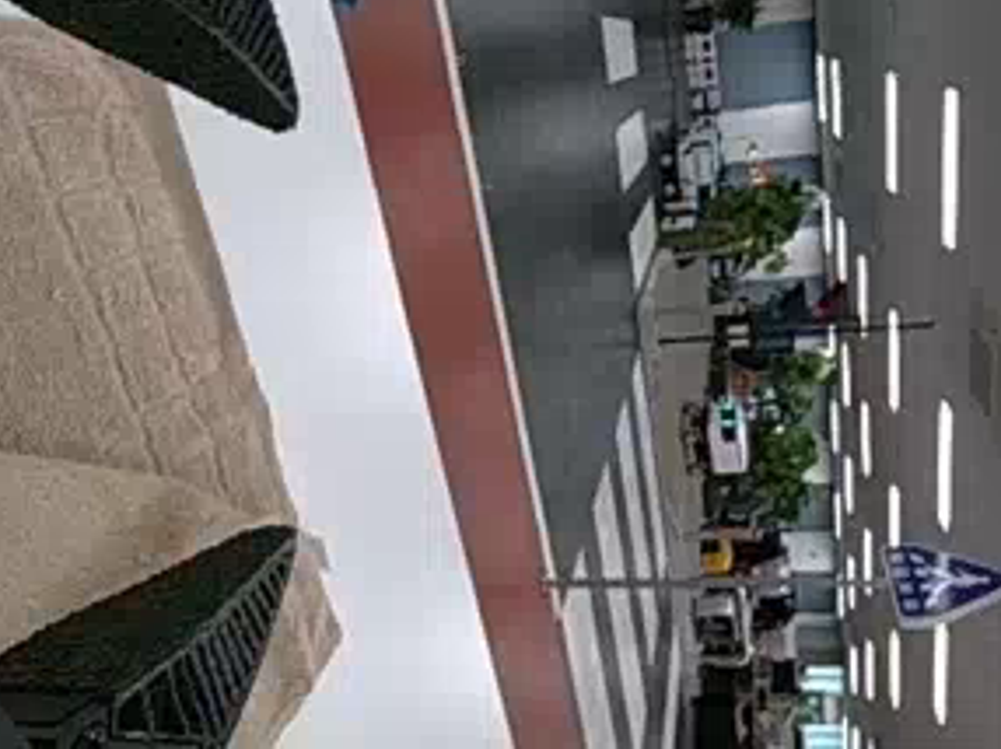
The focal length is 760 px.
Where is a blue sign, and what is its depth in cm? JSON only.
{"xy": [950, 586], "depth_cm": 308.8}
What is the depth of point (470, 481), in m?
3.074
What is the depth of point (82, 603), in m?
0.275
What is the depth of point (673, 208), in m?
9.477
